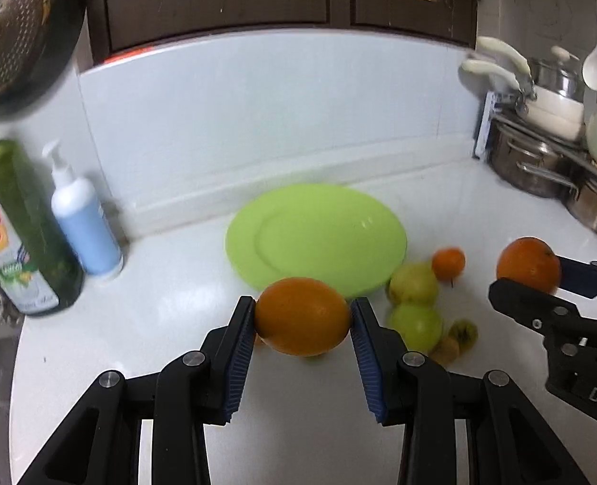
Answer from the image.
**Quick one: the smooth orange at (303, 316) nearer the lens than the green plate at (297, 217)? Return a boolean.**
true

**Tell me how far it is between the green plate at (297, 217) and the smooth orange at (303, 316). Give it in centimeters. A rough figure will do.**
31 cm

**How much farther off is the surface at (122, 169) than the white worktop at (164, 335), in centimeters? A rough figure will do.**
7 cm

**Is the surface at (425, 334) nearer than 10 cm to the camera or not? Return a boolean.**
false

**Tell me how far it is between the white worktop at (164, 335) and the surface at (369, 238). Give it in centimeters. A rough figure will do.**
26 cm

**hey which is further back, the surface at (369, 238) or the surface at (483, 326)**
the surface at (369, 238)

